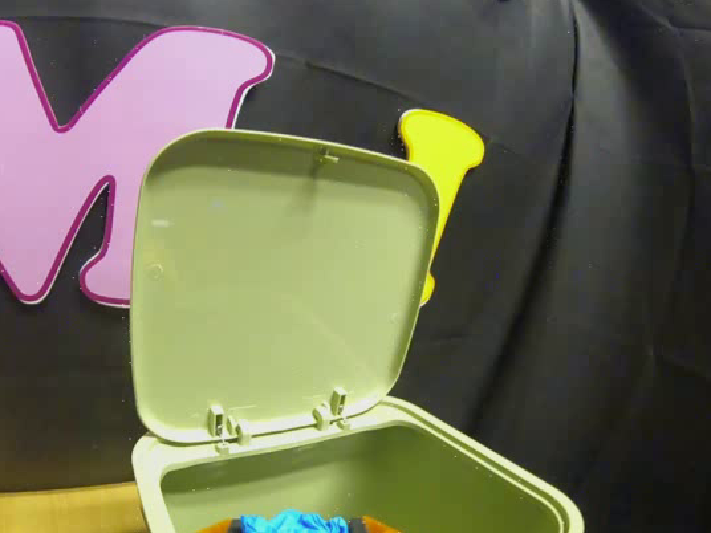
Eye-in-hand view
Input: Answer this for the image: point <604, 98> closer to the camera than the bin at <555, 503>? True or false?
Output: False
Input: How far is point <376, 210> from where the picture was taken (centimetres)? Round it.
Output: 25 cm
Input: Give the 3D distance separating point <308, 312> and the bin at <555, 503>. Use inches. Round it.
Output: 8 in
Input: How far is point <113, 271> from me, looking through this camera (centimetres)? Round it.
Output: 33 cm
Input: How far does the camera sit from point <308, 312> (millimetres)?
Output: 247 mm
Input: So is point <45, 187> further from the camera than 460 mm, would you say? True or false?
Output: False
